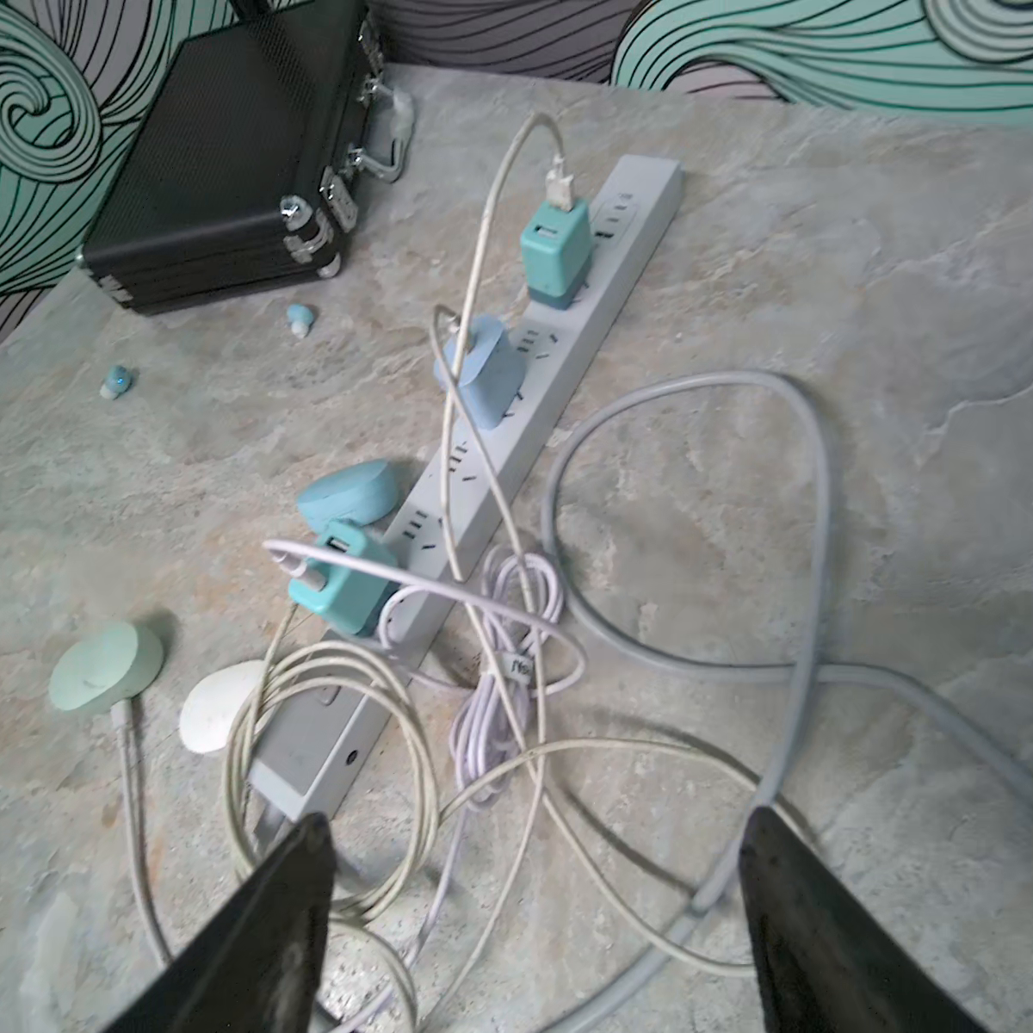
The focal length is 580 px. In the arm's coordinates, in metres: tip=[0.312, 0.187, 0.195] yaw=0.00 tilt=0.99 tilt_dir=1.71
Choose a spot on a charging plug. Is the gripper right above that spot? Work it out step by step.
Charging plug: at (556, 242)
Going straight down, the gripper lands at: (611, 853)
Gap right in the image ~ -0.007 m
Gap up in the image ~ 0.280 m
Image right, in the arm's axes = (cos(yaw), sin(yaw)) = (cos(0.00), sin(0.00)) = (1.000, 0.000)
Image up, in the arm's axes = (-sin(yaw), cos(yaw)) = (0.000, 1.000)
Move = gap right * image right + gap up * image up = -0.007 * (1.000, 0.000) + 0.280 * (0.000, 1.000) = (-0.007, 0.280) m
Goal = tip + move = (0.312, 0.187) + (-0.007, 0.280) = (0.305, 0.467) m
Length of the move = sqrt((-0.007)**2 + 0.280**2) = 0.280 m
Lined up (within 0.02 m)? 0.280 >= 0.02, so no
